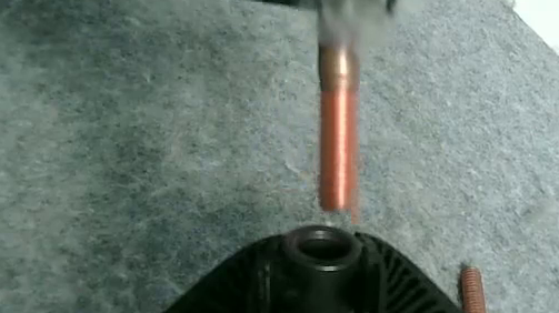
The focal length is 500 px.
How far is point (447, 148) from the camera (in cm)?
28.7
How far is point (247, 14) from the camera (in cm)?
27.7
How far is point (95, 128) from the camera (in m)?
0.194
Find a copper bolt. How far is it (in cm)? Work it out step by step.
Location: (337, 61)
Edge pixels: (338, 46), (338, 210)
Apparent span = 210 - 46 = 164 px
True span ≈ 3.4 cm
Depth = focal length * true span / apparent span = 500 * 3.4 / 164 = 10.4 cm
